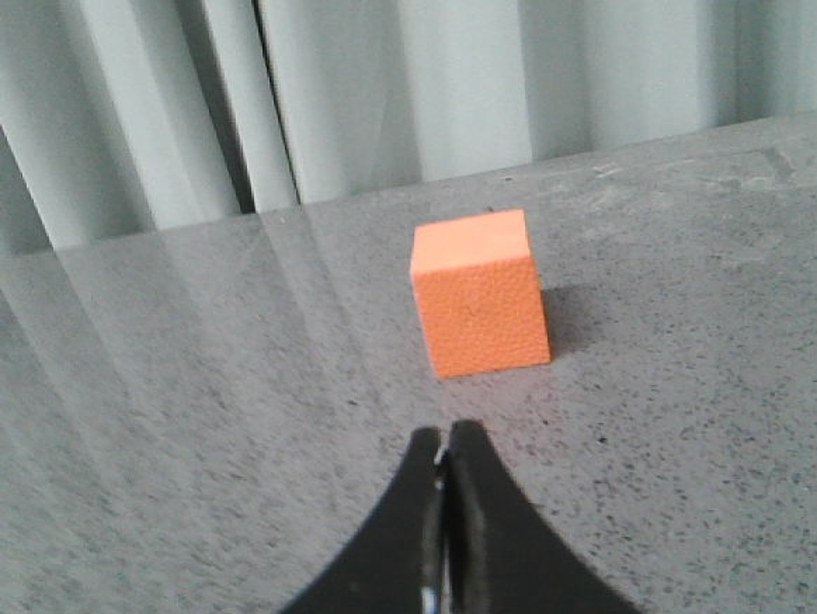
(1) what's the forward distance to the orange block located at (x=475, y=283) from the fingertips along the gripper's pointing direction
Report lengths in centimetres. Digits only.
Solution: 20.9
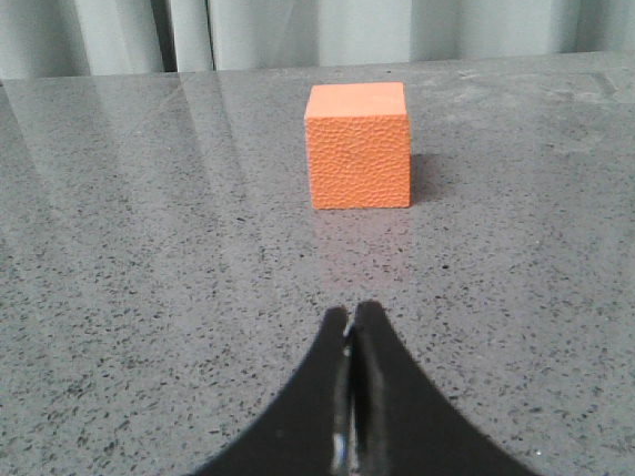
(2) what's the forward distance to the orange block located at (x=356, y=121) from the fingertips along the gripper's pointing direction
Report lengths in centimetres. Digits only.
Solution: 20.2
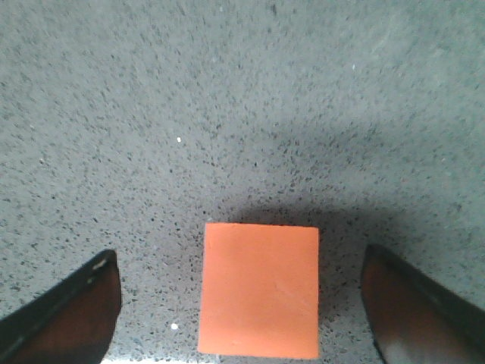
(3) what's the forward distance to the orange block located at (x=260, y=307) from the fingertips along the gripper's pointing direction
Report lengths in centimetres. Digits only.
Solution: 5.1
